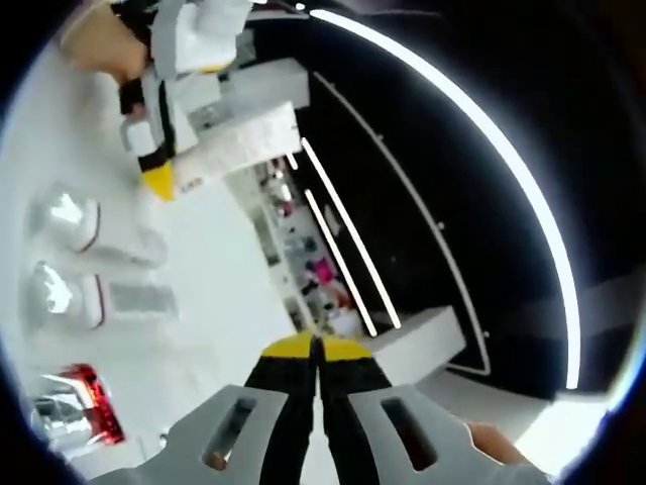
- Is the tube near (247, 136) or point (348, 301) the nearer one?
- the tube near (247, 136)
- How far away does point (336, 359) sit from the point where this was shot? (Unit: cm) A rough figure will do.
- 8cm
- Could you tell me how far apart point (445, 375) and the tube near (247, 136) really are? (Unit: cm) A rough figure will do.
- 436cm
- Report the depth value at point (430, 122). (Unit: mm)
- 2117mm
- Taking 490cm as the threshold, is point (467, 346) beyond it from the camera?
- no
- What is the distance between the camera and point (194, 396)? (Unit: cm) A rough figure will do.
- 13cm
